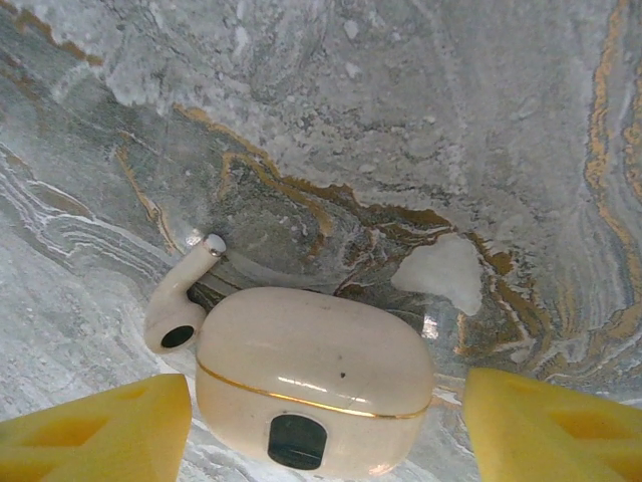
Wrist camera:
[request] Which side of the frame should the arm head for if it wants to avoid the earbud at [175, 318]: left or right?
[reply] Right
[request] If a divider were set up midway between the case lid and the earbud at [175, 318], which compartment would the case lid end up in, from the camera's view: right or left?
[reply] Right
